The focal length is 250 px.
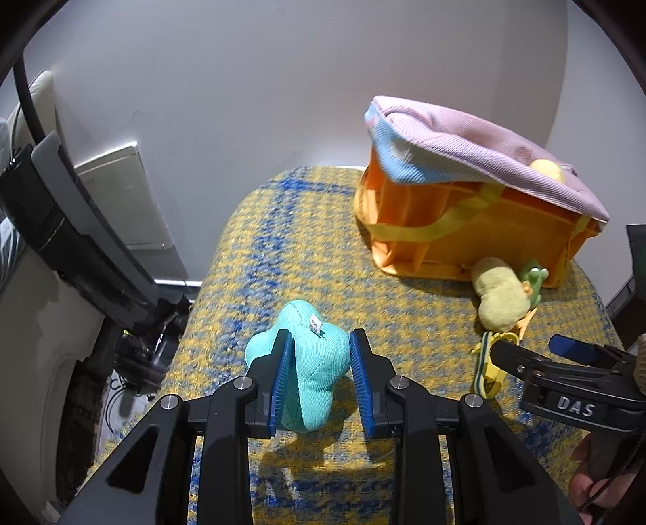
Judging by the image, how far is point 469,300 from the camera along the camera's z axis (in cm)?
22.5

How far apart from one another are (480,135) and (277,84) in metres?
0.325

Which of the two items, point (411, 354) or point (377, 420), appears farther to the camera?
point (411, 354)

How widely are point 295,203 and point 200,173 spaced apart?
286mm

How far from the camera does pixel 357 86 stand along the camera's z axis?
0.323 m

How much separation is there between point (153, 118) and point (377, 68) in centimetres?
43.3

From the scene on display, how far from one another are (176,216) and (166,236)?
9.0cm

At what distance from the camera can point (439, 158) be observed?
0.459 feet

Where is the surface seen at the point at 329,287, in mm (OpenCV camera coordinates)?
(6, 16, 228)

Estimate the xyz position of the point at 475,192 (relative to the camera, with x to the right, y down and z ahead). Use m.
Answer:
(0.118, -0.060, 0.158)

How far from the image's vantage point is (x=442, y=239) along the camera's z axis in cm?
21.4

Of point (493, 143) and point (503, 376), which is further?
point (493, 143)

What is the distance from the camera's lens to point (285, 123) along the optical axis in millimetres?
379

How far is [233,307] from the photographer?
20.4cm

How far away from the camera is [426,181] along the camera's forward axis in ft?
0.517

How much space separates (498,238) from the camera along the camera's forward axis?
20.2 centimetres

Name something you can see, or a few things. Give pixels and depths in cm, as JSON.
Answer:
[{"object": "white wall", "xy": [242, 81], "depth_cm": 31.6}, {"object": "teal plush toy", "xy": [311, 364], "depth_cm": 11.0}]

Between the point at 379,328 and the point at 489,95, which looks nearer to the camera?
the point at 379,328
